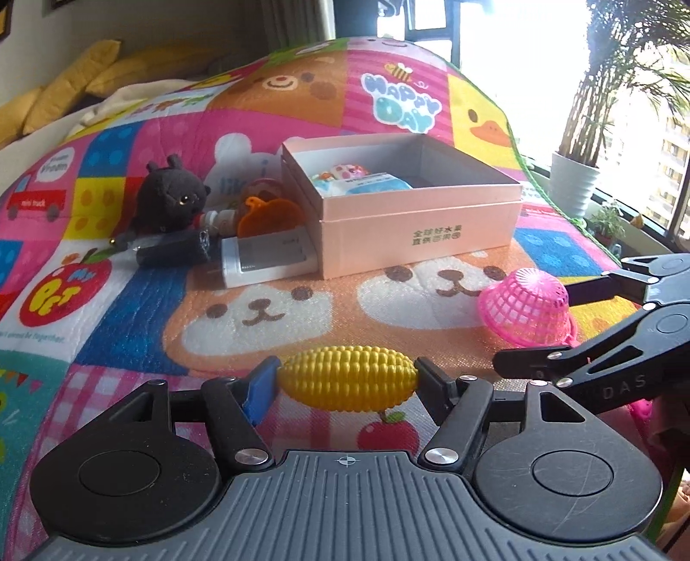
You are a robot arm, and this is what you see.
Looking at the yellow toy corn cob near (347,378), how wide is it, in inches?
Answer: 1.1 inches.
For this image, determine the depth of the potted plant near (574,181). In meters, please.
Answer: 1.251 meters.
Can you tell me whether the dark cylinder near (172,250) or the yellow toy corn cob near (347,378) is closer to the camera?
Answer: The yellow toy corn cob.
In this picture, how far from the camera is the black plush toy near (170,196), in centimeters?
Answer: 28.9 centimeters.
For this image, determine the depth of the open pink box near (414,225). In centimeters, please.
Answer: 24.5 centimeters.
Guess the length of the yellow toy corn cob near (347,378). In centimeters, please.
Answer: 5.8 centimeters.
